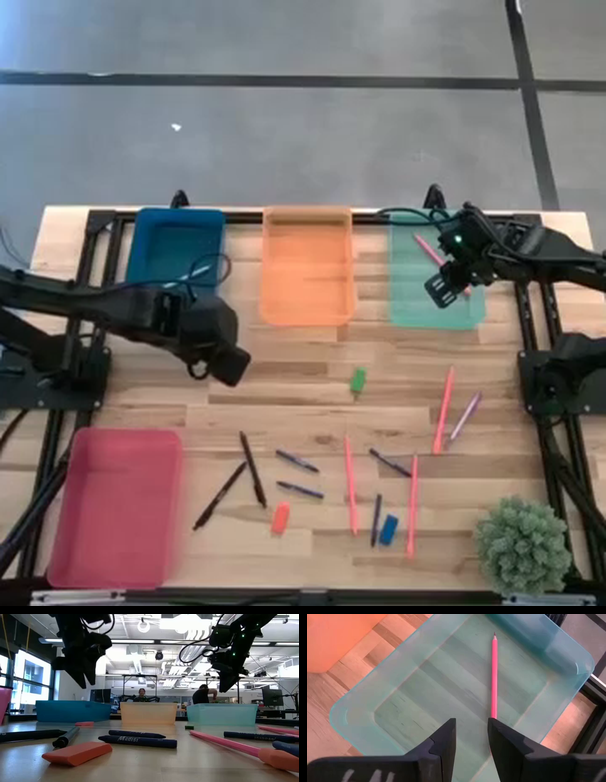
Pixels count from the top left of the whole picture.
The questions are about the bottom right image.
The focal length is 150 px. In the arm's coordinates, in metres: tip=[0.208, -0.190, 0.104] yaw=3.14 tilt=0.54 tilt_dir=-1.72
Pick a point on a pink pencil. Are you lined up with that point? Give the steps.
Pink pencil: pixel (494, 674)
Going straight down, the gripper lands at: (460, 724)
Error right in the image ~ 0.054 m
Error up in the image ~ 0.076 m
Image right, in the arm's axes = (cos(yaw), sin(yaw)) = (cos(3.14), sin(3.14)) = (-1.000, 0.002)
Image up, in the arm's axes = (-sin(yaw), cos(yaw)) = (-0.002, -1.000)
Move = error right * image right + error up * image up = 0.054 * (-1.000, 0.002) + 0.076 * (-0.002, -1.000) = (-0.054, -0.076) m
New position = tip + move = (0.208, -0.190) + (-0.054, -0.076) = (0.154, -0.266) m
Length of the move = sqrt((-0.054)**2 + (-0.076)**2) = 0.093 m
Lined up (within 0.02 m)? 0.093 >= 0.02, so no
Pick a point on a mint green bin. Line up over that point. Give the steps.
Mint green bin: pixel (568, 648)
Going straight down, the gripper lands at: (460, 724)
Error right in the image ~ 0.142 m
Error up in the image ~ 0.100 m
Image right, in the arm's axes = (cos(yaw), sin(yaw)) = (cos(3.14), sin(3.14)) = (-1.000, 0.002)
Image up, in the arm's axes = (-sin(yaw), cos(yaw)) = (-0.002, -1.000)
Move = error right * image right + error up * image up = 0.142 * (-1.000, 0.002) + 0.100 * (-0.002, -1.000) = (-0.142, -0.100) m
New position = tip + move = (0.208, -0.190) + (-0.142, -0.100) = (0.066, -0.290) m
Length of the move = sqrt((-0.142)**2 + (-0.100)**2) = 0.174 m
Lined up before moving (within 0.02 m)? 0.174 >= 0.02, so no
